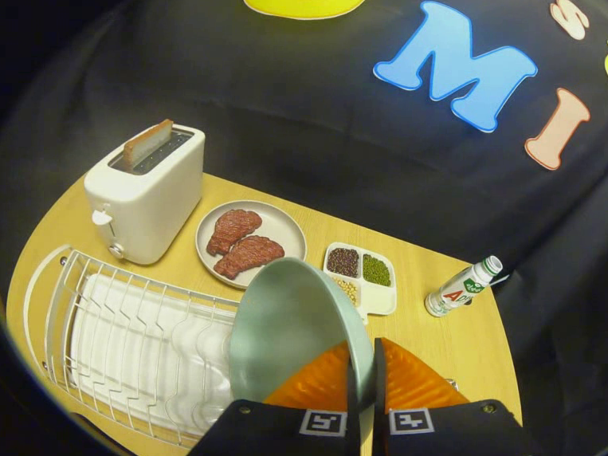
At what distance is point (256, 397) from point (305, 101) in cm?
57.7

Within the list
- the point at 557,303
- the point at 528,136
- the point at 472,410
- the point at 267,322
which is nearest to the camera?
the point at 472,410

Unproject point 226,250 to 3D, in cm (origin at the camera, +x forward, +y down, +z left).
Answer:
(43.8, 4.2, 13.5)

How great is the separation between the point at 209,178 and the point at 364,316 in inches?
18.88

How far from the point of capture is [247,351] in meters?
0.232

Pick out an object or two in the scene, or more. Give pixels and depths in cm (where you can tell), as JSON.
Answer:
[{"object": "wooden table", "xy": [458, 341], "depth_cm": 42.7}, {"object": "white toaster", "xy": [146, 191]}, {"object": "small bottle", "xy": [464, 287], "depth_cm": 39.9}]

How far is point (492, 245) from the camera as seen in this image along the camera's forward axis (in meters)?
0.730

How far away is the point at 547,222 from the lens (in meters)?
0.606

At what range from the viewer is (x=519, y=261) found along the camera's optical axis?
719mm

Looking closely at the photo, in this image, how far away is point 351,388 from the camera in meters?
0.083

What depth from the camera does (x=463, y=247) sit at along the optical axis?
2.495 feet

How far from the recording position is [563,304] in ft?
1.697

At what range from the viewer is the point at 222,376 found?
0.281 metres

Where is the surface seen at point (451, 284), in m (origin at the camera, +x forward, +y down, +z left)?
(0.428, 0.124, -0.276)

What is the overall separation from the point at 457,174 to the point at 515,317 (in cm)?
67.9

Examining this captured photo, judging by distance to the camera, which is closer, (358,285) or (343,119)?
(358,285)

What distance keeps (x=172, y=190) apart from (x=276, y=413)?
37.9 cm

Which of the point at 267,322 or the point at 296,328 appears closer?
the point at 296,328
